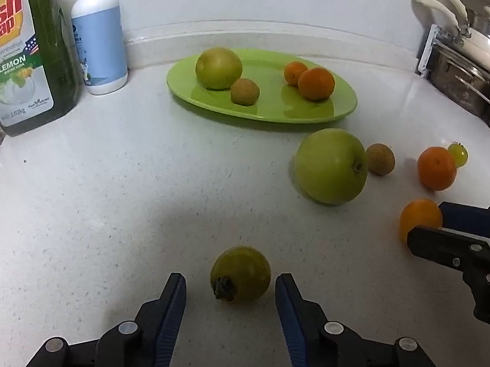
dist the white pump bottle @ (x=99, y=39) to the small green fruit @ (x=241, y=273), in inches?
11.5 in.
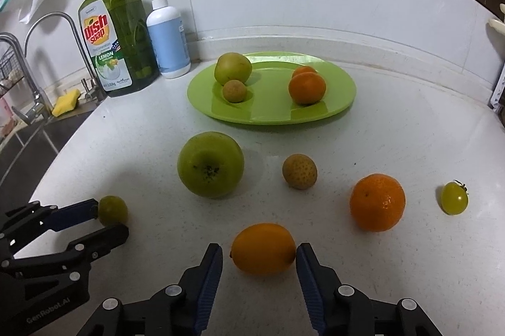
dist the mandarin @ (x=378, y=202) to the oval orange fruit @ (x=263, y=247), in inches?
3.1 in.
